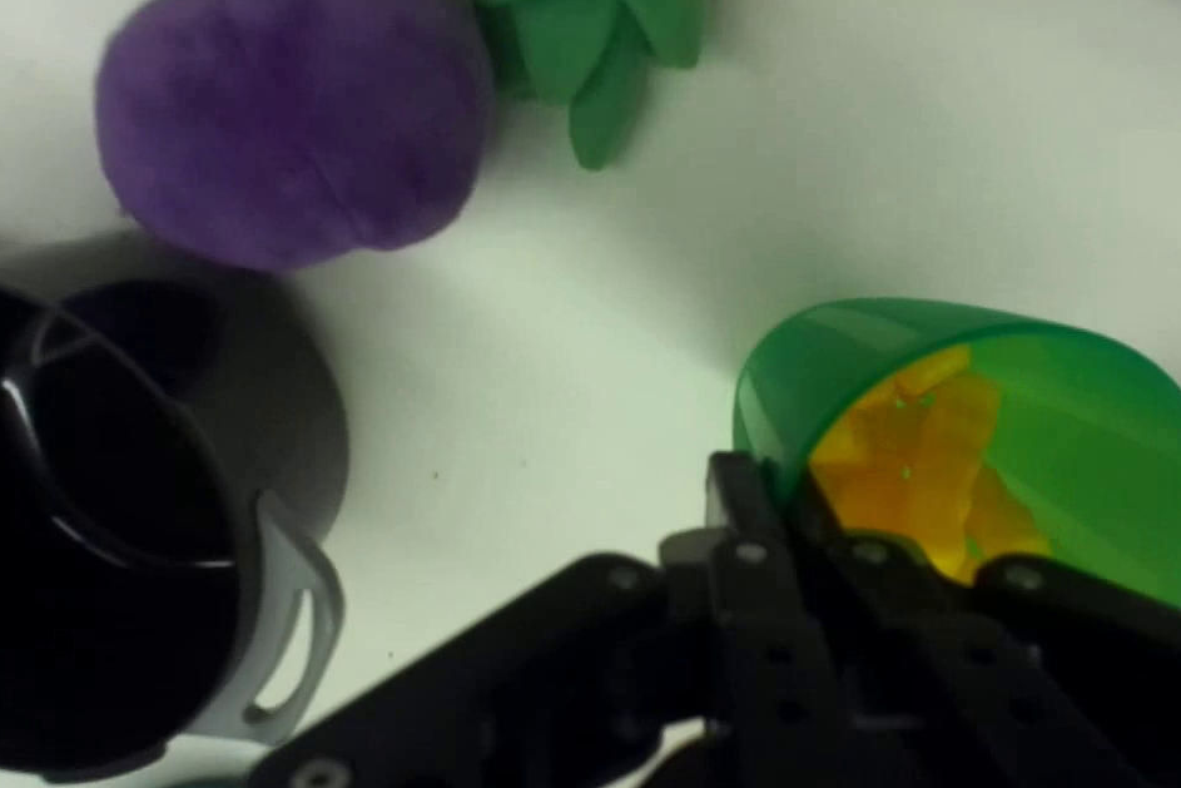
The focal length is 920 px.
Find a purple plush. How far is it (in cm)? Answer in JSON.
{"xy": [294, 77], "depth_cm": 17.8}
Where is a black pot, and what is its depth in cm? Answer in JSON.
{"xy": [60, 427], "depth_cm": 26.7}
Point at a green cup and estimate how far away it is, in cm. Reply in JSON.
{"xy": [1102, 459], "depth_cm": 17.8}
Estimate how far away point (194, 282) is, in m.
0.228
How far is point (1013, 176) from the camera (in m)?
0.233
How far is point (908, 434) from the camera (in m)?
0.210
